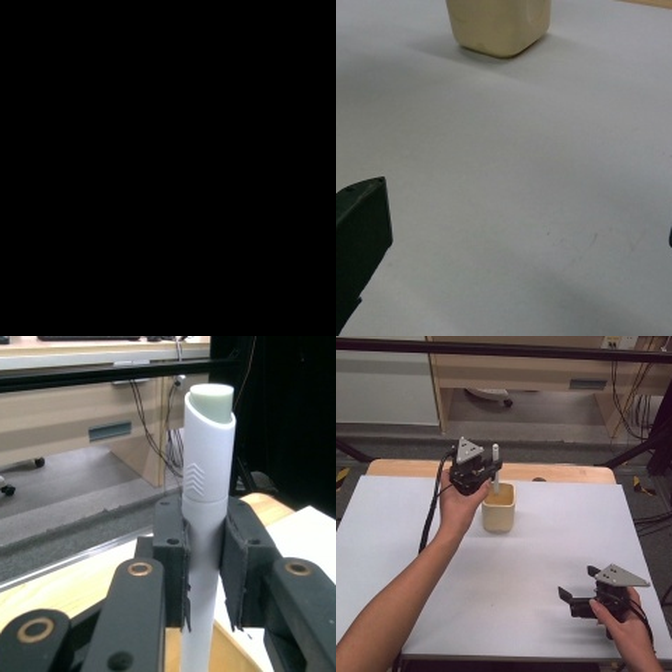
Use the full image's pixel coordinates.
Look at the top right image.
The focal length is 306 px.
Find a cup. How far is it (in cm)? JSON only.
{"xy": [500, 25], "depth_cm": 26.2}
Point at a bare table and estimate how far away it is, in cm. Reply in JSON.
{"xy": [521, 140], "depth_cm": 21.1}
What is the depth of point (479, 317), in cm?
13.3
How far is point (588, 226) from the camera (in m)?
0.160
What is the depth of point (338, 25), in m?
0.402
